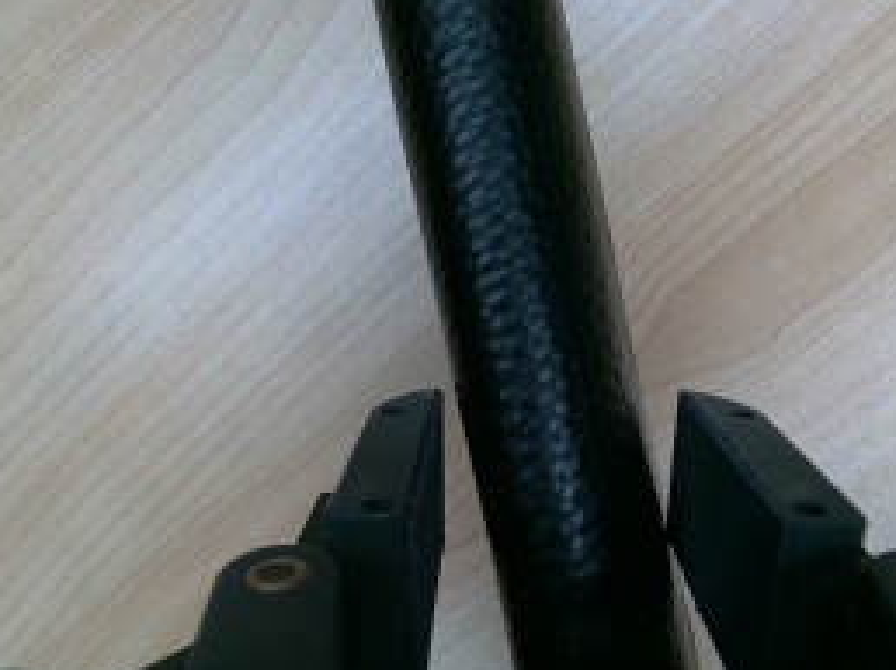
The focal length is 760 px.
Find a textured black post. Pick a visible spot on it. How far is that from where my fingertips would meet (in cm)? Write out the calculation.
Where the fingertips would meet: pixel (550, 460), depth: about 11.4 cm
Textured black post: pixel (487, 102), depth: about 9.2 cm
Ahead = object depth - fingertip depth = 9.2 - 11.4 = -2.2 cm
Right of the fingertips: about -0.9 cm
Down from the fingertips: about -4.5 cm
Total distance = sqrt(ahead^2 + right^2 + down^2) = sqrt((-2.2)^2 + (-0.9)^2 + (-4.5)^2) = 5.1 cm
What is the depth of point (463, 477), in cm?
18.0
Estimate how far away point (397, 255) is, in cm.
17.8
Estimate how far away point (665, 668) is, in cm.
9.1
